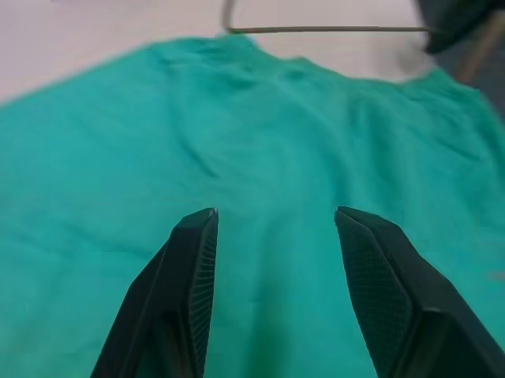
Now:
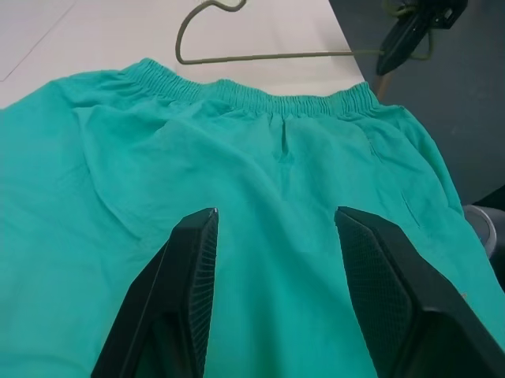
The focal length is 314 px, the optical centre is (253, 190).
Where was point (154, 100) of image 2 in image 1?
[238, 66]
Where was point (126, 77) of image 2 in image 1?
[214, 44]
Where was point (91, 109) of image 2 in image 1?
[184, 67]
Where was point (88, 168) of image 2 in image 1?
[180, 115]
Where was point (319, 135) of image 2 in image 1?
[388, 111]
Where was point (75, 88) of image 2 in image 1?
[170, 49]
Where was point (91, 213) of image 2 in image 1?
[181, 151]
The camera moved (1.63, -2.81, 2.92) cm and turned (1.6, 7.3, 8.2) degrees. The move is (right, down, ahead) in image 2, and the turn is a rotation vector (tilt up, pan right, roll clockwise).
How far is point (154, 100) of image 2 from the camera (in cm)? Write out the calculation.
In image 1: (238, 66)
Lens distortion: small
Without the rotation = (238, 66) rotated by (-1.6, -7.3, -8.2) degrees = (181, 80)
Parallax in x = 181 − 154 = 27 px
Pixels from centre = 181 − 253 = -72 px
Depth = (focal length × move right − pixels from centre × move ahead) ÷ parallax = (314 × 1.63 − (-72) × 2.92) ÷ 27 = (511.82 − (-210.24)) ÷ 27 = 722.06 ÷ 27 = 26.7 cm
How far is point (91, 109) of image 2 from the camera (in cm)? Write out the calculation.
In image 1: (184, 67)
Lens distortion: small
Without the rotation = (184, 67) rotated by (-1.6, -7.3, -8.2) degrees = (125, 87)
Parallax in x = 125 − 91 = 34 px
Pixels from centre = 125 − 253 = -128 px
Depth = (focal length × move right − pixels from centre × move ahead) ÷ parallax = (314 × 1.63 − (-128) × 2.92) ÷ 34 = (511.82 − (-373.76)) ÷ 34 = 885.58 ÷ 34 = 26.0 cm
